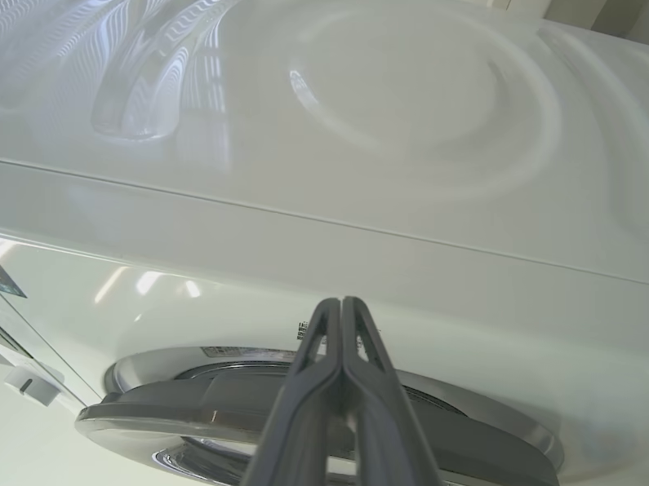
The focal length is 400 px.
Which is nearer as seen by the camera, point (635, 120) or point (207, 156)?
point (207, 156)

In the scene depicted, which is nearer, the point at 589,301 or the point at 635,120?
the point at 589,301

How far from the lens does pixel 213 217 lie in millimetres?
223

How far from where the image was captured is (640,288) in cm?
22.3

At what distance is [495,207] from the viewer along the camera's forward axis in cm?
24.9

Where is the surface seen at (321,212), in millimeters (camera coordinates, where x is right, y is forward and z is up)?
(-2, 235, 18)

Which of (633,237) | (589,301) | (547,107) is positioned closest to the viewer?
(589,301)

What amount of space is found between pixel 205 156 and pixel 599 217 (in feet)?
0.818

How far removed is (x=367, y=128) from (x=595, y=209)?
157mm

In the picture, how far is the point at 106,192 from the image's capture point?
8.50 inches

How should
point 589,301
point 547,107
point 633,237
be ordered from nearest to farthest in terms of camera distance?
point 589,301 < point 633,237 < point 547,107

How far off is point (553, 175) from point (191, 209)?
0.238 metres

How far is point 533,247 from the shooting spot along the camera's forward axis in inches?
9.21

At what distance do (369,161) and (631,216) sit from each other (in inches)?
6.88

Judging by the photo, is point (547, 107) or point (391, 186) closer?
point (391, 186)

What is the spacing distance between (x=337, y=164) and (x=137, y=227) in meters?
0.120

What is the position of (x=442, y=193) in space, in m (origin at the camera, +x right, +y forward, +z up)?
(0.073, 0.249, 0.030)

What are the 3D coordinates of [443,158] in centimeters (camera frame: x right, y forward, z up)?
(7.9, 26.6, 5.6)

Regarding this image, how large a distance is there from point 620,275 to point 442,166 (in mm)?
121

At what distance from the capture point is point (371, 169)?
25.3 centimetres

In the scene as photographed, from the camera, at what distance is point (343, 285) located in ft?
0.674

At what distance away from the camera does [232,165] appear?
24.2 centimetres

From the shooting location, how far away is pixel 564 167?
0.280m
